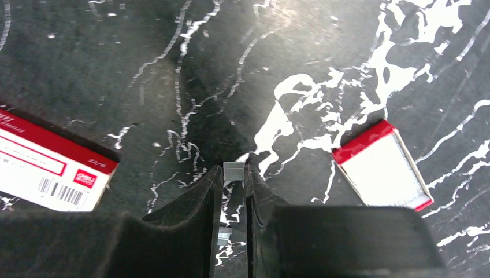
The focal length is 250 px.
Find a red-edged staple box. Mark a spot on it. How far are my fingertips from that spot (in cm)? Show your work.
Where the fingertips would meet: pixel (232, 171), depth: about 14.9 cm
Red-edged staple box: pixel (375, 161), depth: about 15.1 cm
Forward = object depth - fingertip depth = 15.1 - 14.9 = 0.2 cm
Right of the fingertips: about 8.6 cm
Down from the fingertips: about -0.5 cm
Total distance = sqrt(forward^2 + right^2 + down^2) = sqrt(0.2^2 + 8.6^2 + (-0.5)^2) = 8.6 cm
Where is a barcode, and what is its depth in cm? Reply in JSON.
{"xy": [65, 193], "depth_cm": 13.3}
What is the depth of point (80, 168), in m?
0.13
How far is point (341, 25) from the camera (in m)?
0.12
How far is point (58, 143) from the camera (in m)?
0.13
